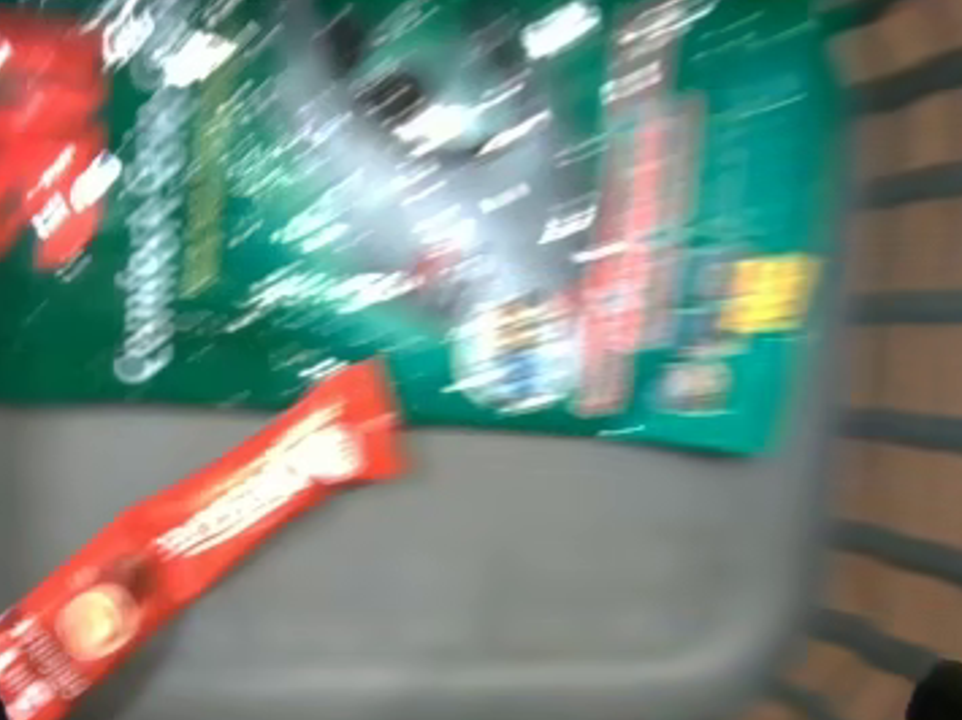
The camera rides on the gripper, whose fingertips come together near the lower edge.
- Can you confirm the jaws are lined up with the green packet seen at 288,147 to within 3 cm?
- No
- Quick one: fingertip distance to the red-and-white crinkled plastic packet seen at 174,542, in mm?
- 167 mm
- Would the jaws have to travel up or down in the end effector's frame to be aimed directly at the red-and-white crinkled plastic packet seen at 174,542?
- Down
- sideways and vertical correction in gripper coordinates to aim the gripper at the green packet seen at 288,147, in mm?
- 47 mm left, then 31 mm up
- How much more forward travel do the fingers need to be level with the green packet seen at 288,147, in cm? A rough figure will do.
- 17 cm
